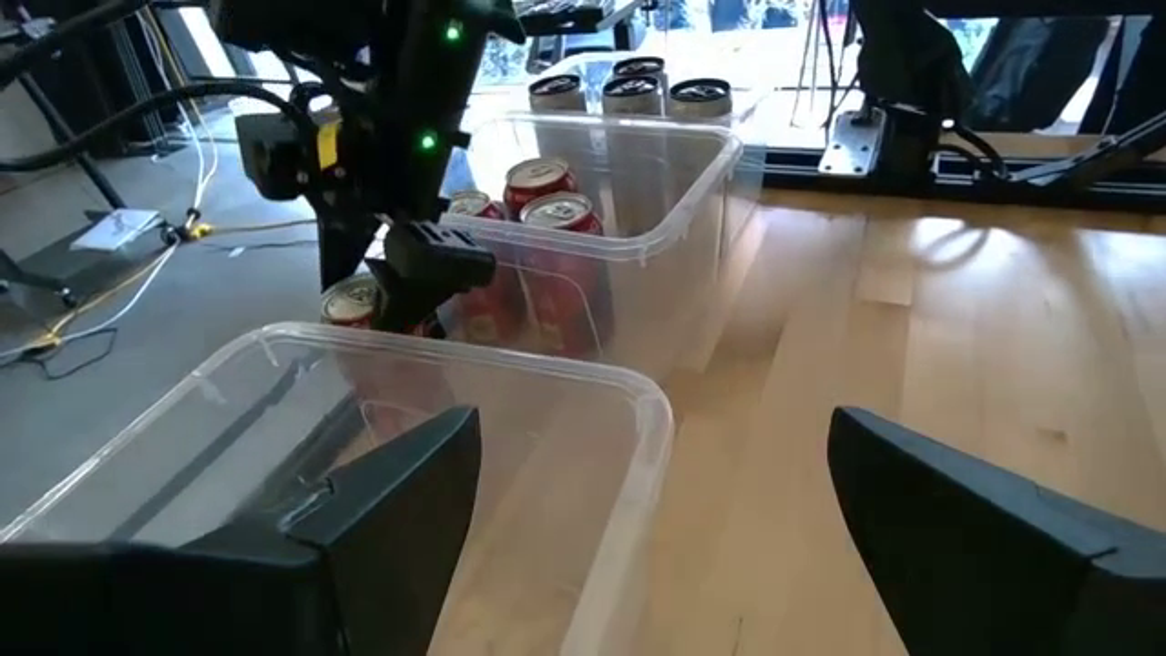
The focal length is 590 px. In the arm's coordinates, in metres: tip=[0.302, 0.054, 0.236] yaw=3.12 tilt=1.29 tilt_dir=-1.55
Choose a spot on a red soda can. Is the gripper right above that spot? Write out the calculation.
Red soda can: pixel (492, 307)
Spot straight below the gripper: below the picture
Offset right in the picture ≈ -0.111 m
Offset up in the picture ≈ 0.306 m
Picture right, in the arm's axes = (cos(yaw), sin(yaw)) = (cos(3.12), sin(3.12)) = (-1.000, 0.022)
Picture up, in the arm's axes = (-sin(yaw), cos(yaw)) = (-0.022, -1.000)
Move = offset right × picture right + offset up × picture up = -0.111 × (-1.000, 0.022) + 0.306 × (-0.022, -1.000) = (0.104, -0.308) m
New position = tip + move = (0.302, 0.054) + (0.104, -0.308) = (0.406, -0.254) m
Length of the move = √(0.104² + (-0.308)²) = 0.325 m
Lined up (within 0.02 m)? 0.325 ≥ 0.02, so no
